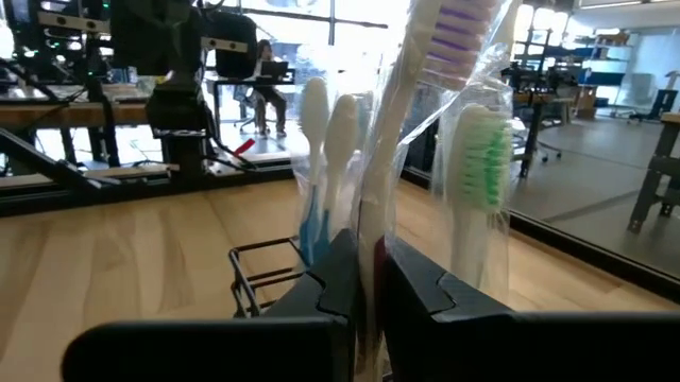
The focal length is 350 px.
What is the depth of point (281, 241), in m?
0.402
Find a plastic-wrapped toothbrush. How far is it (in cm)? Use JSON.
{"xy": [480, 150], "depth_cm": 9.9}
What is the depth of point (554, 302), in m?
0.338
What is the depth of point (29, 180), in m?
0.506
